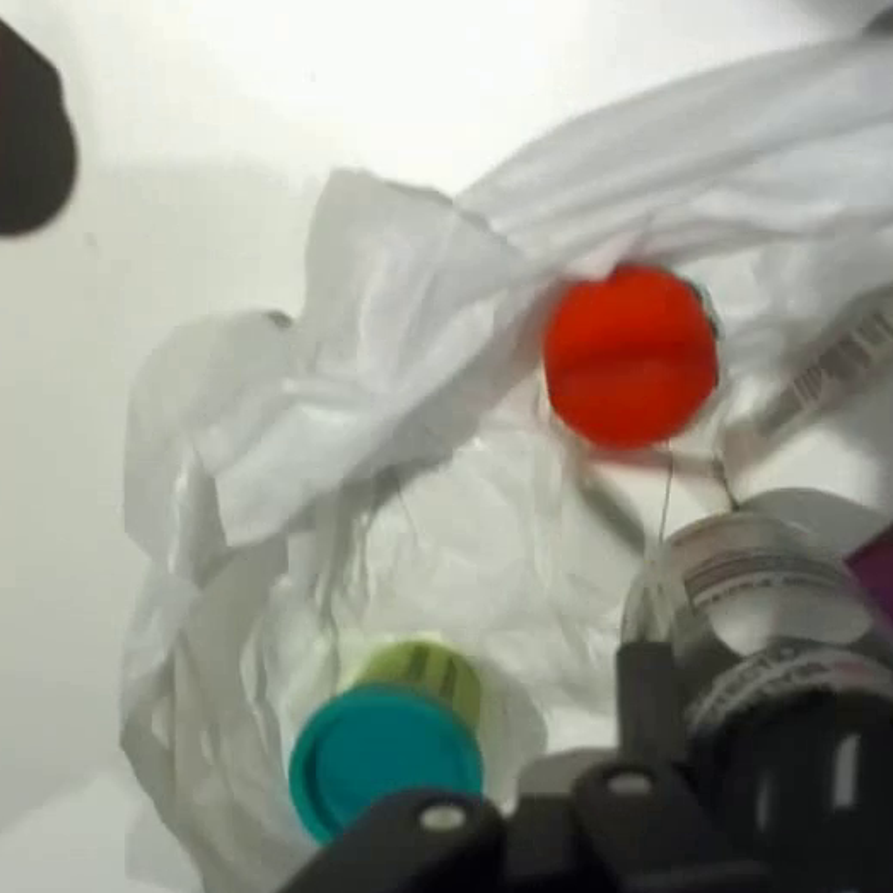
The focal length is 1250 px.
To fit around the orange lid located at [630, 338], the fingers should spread 42 mm.
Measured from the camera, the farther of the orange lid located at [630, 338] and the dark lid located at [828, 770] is the orange lid.
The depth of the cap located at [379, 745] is 327 mm.
